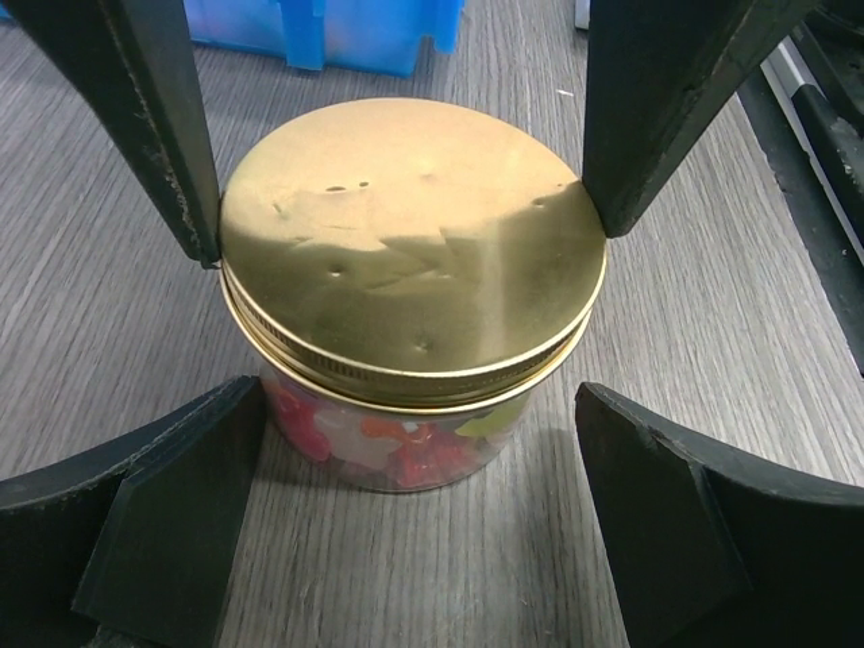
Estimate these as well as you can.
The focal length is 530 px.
### Looking at the gold lid, how wide is it in millimeters? Answer in a sentence.
The real width of the gold lid is roughly 76 millimetres.

### What's farther from the viewpoint: the blue bin at (358, 34) or the gold lid? Answer in a sentence.
Of the blue bin at (358, 34) and the gold lid, the camera is farther from the blue bin.

